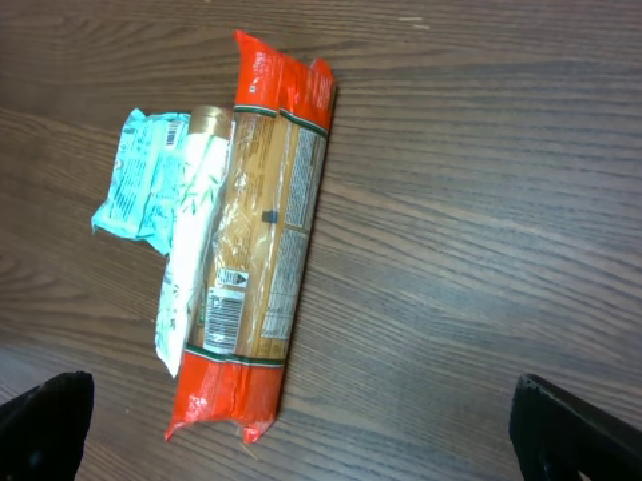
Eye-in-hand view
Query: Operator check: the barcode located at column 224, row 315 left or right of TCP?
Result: Pretty sure it's left.
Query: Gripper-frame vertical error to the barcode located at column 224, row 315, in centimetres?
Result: The gripper's vertical error to the barcode located at column 224, row 315, expressed in its own frame, is 10.5 centimetres down.
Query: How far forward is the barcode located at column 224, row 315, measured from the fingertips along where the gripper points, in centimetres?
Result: About 18.3 centimetres along the axis.
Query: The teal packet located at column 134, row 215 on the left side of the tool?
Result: yes
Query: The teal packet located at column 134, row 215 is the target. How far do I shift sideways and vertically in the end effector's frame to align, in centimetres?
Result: It's 14.6 centimetres left and 6.8 centimetres down in the gripper's frame.
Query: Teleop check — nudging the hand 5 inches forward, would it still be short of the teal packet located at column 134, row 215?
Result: yes
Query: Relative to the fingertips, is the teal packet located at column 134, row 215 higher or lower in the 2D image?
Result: In the 2D image, the teal packet located at column 134, row 215 appears higher than the fingertips.
